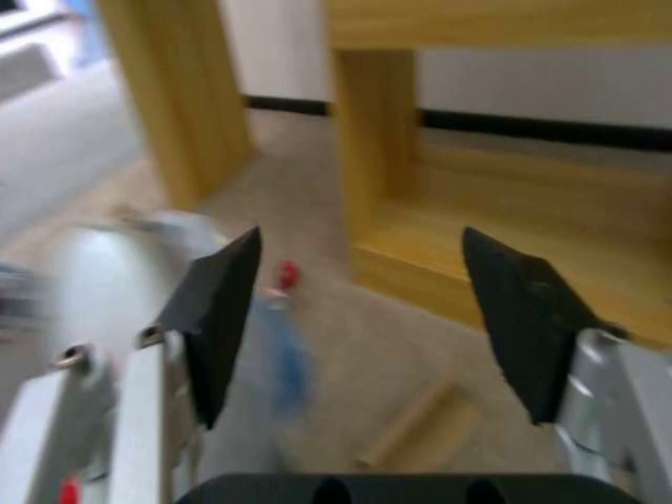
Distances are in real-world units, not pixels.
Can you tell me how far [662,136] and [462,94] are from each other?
0.532m

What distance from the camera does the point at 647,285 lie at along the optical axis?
537mm

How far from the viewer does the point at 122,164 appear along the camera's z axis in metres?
1.581

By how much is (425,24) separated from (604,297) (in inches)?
16.94

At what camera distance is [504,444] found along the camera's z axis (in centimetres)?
52.2

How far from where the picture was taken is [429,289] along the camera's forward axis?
68.0 centimetres

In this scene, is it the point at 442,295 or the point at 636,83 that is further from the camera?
the point at 636,83

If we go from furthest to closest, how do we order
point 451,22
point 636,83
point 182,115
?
point 182,115 → point 636,83 → point 451,22

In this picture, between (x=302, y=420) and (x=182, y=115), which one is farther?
(x=182, y=115)

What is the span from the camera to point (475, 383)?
0.591m

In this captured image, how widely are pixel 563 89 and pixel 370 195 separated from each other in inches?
26.64

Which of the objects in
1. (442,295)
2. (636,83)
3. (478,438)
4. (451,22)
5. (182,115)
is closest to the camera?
(451,22)

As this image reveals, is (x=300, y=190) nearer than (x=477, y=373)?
No

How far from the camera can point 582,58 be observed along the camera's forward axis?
925mm

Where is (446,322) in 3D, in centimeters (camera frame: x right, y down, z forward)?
(22.4, 10.7, 68.5)

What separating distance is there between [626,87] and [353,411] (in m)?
0.979

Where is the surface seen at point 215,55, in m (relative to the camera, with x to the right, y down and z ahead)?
(-0.415, -0.504, 1.155)

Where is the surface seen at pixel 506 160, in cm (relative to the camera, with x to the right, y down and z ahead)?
(42.0, -16.9, 83.2)

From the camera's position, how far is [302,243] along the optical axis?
3.077ft

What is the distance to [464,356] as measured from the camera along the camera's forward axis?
24.75 inches

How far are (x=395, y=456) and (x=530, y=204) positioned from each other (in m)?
0.487

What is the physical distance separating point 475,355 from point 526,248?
7.13 inches

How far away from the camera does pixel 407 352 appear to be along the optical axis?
65.9 centimetres
